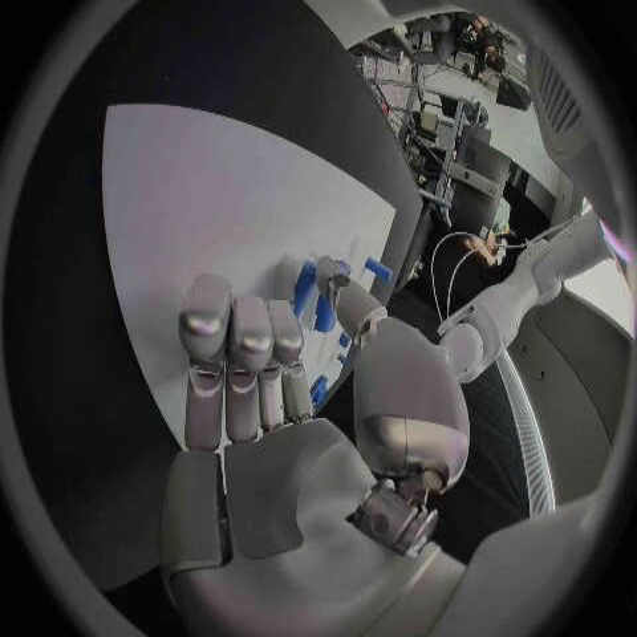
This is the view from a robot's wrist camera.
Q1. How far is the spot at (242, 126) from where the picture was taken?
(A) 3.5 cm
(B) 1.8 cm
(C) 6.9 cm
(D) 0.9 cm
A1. C

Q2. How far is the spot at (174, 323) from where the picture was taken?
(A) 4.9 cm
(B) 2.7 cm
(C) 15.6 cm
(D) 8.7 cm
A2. D

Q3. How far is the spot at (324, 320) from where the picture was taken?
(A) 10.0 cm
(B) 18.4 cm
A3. B

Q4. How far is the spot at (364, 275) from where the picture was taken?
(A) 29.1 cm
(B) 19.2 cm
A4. A

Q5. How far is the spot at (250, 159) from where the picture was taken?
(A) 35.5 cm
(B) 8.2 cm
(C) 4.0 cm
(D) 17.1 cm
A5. B

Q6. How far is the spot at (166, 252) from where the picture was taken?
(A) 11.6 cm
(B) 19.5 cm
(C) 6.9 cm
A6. C

